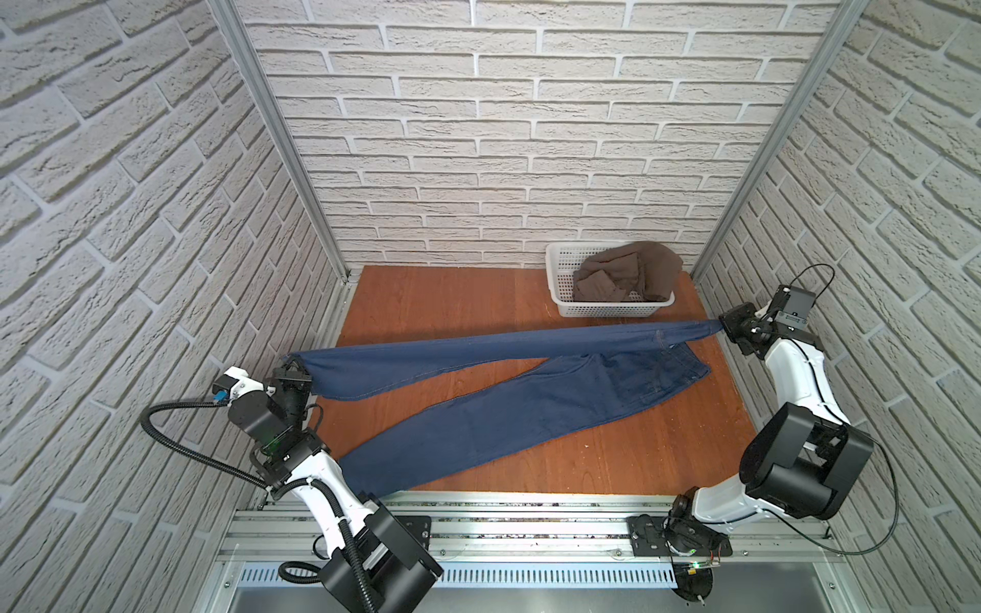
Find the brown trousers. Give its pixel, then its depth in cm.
(641, 271), 113.9 cm
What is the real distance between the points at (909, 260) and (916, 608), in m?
0.58
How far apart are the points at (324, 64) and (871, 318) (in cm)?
120.6
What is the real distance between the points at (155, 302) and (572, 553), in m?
0.87
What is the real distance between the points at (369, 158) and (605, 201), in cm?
66.9
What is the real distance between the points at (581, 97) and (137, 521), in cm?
113.9
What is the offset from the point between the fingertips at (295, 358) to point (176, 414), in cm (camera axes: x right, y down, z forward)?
-12.4, 7.5, -13.4
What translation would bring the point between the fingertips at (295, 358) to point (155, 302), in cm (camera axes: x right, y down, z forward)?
-11.9, -11.2, -17.6
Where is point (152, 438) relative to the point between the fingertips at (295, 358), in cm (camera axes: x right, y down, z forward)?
-6.1, 7.9, -24.2
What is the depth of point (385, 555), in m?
0.49
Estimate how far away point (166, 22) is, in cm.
60.3
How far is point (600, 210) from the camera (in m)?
1.11
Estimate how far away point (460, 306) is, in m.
1.15
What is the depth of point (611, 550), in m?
0.74
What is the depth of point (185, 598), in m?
0.65
